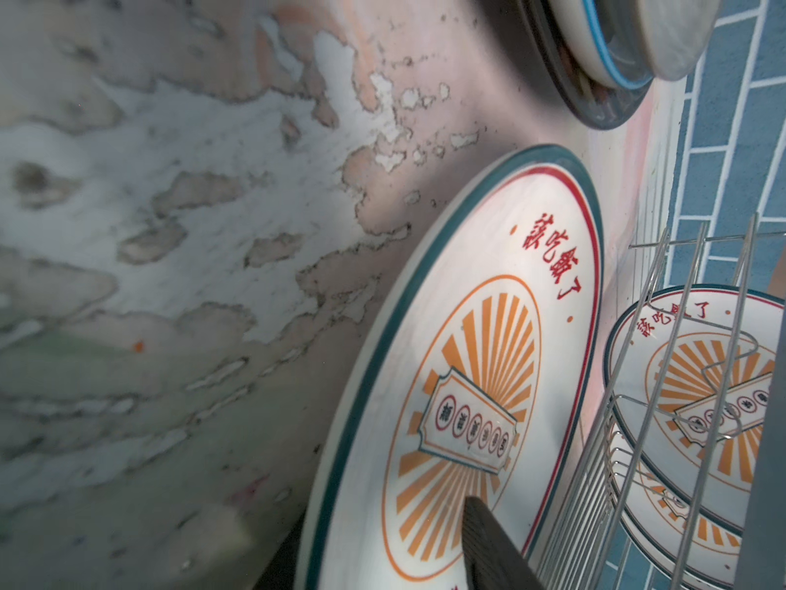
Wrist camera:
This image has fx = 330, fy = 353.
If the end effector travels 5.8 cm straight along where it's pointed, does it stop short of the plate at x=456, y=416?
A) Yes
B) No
B)
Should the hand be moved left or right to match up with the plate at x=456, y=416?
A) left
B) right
B)
